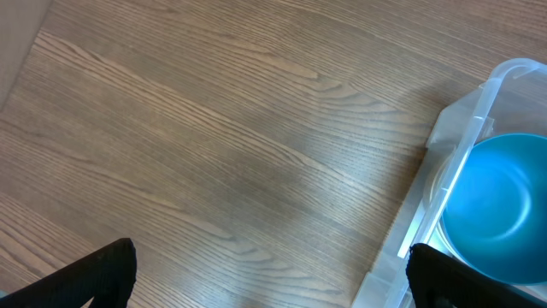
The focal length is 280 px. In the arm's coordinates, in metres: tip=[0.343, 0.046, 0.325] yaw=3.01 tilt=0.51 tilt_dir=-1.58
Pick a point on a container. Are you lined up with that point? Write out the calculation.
Container: pixel (502, 109)
Spot straight below the gripper: (288, 187)
Offset right in the picture ≈ 0.287 m
Offset up in the picture ≈ 0.110 m
Picture right, in the arm's axes = (cos(yaw), sin(yaw)) = (cos(3.01), sin(3.01)) = (-0.991, 0.131)
Picture up, in the arm's axes = (-sin(yaw), cos(yaw)) = (-0.131, -0.991)
Move = offset right × picture right + offset up × picture up = 0.287 × (-0.991, 0.131) + 0.110 × (-0.131, -0.991) = (-0.299, -0.071) m
Target = tip + move = (0.343, 0.046) + (-0.299, -0.071) = (0.044, -0.025) m
Distance to move = √((-0.299)² + (-0.071)²) = 0.307 m
Lined up (within 0.02 m)? 0.307 ≥ 0.02, so no
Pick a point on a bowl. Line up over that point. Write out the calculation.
Bowl: pixel (494, 214)
Spot straight below the gripper: (288, 187)
Offset right in the picture ≈ 0.278 m
Offset up in the picture ≈ -0.030 m
Picture right, in the arm's axes = (cos(yaw), sin(yaw)) = (cos(3.01), sin(3.01)) = (-0.991, 0.131)
Picture up, in the arm's axes = (-sin(yaw), cos(yaw)) = (-0.131, -0.991)
Move = offset right × picture right + offset up × picture up = 0.278 × (-0.991, 0.131) + (-0.030) × (-0.131, -0.991) = (-0.272, 0.066) m
Target = tip + move = (0.343, 0.046) + (-0.272, 0.066) = (0.071, 0.112) m
Distance to move = √((-0.272)² + 0.066²) = 0.280 m
Already lined up (within 0.02 m)? 0.280 ≥ 0.02, so no
